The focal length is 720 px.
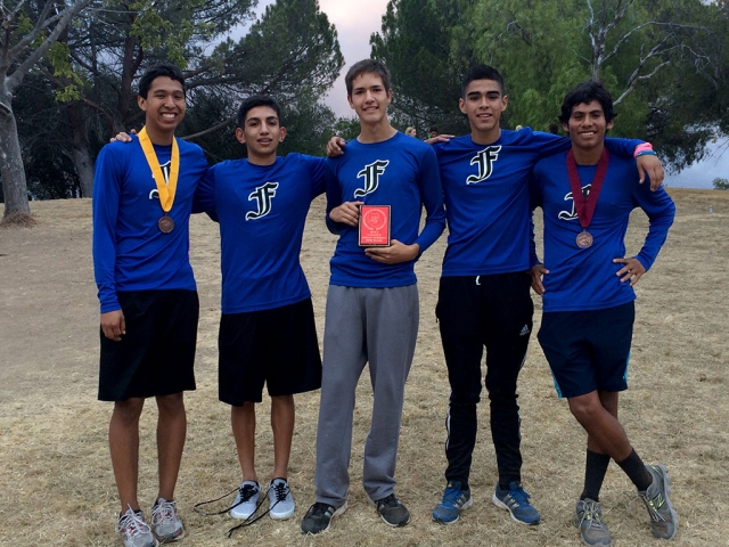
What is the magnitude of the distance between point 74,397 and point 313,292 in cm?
379

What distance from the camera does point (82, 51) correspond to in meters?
22.8

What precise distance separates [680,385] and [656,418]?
85 cm

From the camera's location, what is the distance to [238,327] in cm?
351

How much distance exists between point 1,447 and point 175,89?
9.27 feet

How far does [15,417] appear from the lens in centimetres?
527

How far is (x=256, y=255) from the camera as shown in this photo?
3484 mm

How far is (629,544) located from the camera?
3.28m

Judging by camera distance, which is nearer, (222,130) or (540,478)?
(540,478)

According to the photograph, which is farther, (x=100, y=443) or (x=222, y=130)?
(x=222, y=130)

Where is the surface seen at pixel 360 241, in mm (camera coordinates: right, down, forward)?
(-18, -147, 3232)

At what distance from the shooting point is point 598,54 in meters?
21.3

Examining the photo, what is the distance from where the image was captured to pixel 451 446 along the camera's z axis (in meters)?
3.58

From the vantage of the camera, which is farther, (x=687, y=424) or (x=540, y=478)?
(x=687, y=424)

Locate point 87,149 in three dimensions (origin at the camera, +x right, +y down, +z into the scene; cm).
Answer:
(-921, -410, 2373)

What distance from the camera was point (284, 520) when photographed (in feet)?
11.6

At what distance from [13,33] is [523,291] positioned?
1433 centimetres

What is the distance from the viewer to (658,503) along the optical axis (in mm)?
3359

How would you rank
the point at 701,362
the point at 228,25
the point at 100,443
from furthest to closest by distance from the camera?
the point at 228,25
the point at 701,362
the point at 100,443

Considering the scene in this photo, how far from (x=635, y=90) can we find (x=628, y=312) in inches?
862

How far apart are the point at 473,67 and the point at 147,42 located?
13.1 meters

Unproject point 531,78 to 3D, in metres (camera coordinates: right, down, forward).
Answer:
(5.24, -6.13, 22.44)

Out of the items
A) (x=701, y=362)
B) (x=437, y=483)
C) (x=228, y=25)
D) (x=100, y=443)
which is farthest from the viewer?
(x=228, y=25)
